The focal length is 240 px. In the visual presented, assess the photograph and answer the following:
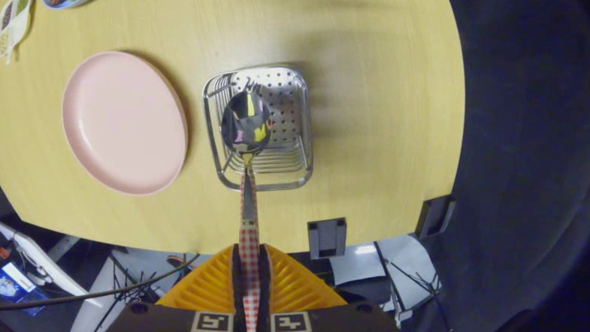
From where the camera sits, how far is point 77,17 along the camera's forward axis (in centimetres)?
16.1

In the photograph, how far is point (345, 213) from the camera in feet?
1.072

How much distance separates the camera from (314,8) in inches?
8.10

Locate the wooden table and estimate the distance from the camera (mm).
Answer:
(356, 18), 213 mm

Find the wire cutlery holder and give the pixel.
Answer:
(296,164)

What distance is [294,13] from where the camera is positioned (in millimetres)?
208

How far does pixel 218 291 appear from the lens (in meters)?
0.090

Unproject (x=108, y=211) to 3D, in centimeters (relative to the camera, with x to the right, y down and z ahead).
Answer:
(-31.3, 10.2, 31.9)

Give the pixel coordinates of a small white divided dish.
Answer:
(15, 18)

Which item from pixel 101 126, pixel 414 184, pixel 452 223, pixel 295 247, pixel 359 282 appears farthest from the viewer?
pixel 359 282

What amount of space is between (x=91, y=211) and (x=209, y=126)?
32.3cm

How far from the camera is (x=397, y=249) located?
1.191 m

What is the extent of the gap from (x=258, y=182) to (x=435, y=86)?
0.877 feet

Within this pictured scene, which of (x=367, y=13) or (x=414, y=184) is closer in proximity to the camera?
(x=367, y=13)

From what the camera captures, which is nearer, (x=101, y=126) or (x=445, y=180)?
(x=101, y=126)

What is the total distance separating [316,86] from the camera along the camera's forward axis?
247 mm

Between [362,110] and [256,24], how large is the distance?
16.0cm

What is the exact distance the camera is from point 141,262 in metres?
1.329

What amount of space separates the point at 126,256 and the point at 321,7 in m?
1.894

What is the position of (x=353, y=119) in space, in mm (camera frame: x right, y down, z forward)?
(68, -59, 266)

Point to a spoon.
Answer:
[246, 127]

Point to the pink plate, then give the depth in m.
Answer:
[122, 123], 0.248 m
